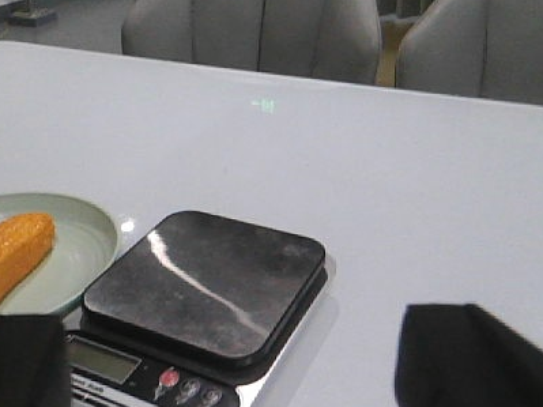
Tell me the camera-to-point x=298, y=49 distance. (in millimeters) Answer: 1227 mm.
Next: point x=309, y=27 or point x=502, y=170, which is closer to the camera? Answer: Point x=502, y=170.
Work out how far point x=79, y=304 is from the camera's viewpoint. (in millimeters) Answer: 460 mm.
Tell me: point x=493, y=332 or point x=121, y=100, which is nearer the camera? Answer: Point x=493, y=332.
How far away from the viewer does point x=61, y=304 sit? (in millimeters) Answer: 451 mm.
